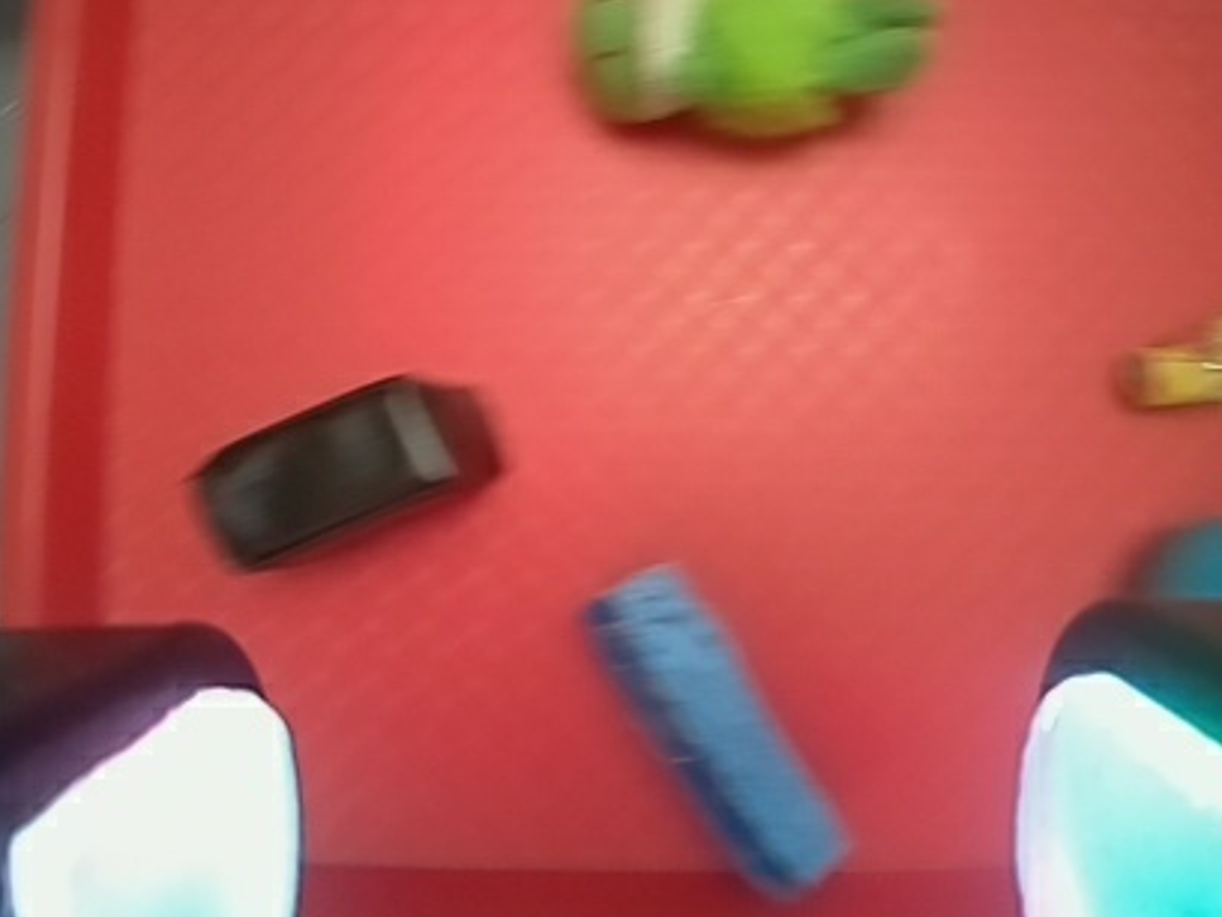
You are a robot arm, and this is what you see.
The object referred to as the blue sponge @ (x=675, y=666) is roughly 6.9 cm long.
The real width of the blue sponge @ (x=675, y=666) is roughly 2.2 cm.
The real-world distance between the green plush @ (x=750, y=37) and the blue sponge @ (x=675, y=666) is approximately 12.7 cm.
